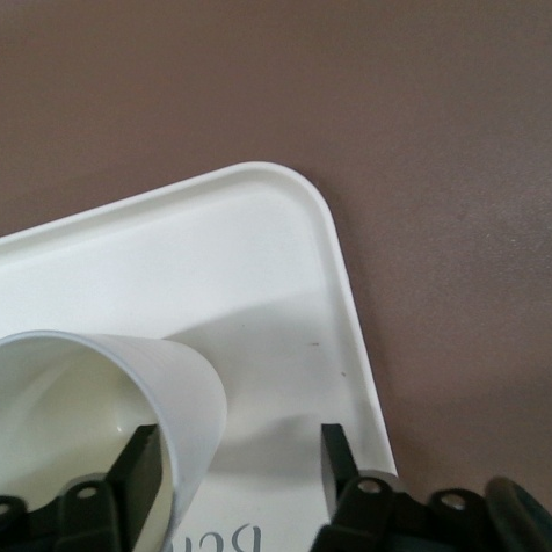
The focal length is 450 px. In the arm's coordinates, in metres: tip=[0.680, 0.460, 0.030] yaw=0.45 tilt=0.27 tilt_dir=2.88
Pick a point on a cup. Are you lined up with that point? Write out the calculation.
Cup: at (57, 429)
Where the gripper would land: (238, 443)
Error right in the picture ≈ -0.071 m
Error up in the picture ≈ 0.003 m
Picture right, in the arm's axes = (cos(yaw), sin(yaw)) = (cos(0.45), sin(0.45)) = (0.900, 0.435)
Picture up, in the arm's axes = (-sin(yaw), cos(yaw)) = (-0.435, 0.900)
Move = error right × picture right + error up × picture up = -0.071 × (0.900, 0.435) + 0.003 × (-0.435, 0.900) = (-0.065, -0.028) m
New position = tip + move = (0.680, 0.460) + (-0.065, -0.028) = (0.615, 0.432) m
Distance to move = √((-0.065)² + (-0.028)²) = 0.071 m
Lined up (within 0.02 m)? 0.071 ≥ 0.02, so no
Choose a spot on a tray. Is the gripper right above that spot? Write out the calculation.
Tray: at (277, 232)
Where the gripper would land: (238, 443)
Error right in the picture ≈ 0.011 m
Error up in the picture ≈ 0.082 m
Picture right, in the arm's axes = (cos(yaw), sin(yaw)) = (cos(0.45), sin(0.45)) = (0.900, 0.435)
Picture up, in the arm's axes = (-sin(yaw), cos(yaw)) = (-0.435, 0.900)
Move = error right × picture right + error up × picture up = 0.011 × (0.900, 0.435) + 0.082 × (-0.435, 0.900) = (-0.026, 0.079) m
New position = tip + move = (0.680, 0.460) + (-0.026, 0.079) = (0.654, 0.539) m
Distance to move = √((-0.026)² + 0.079²) = 0.083 m
Lined up (within 0.02 m)? 0.083 ≥ 0.02, so no
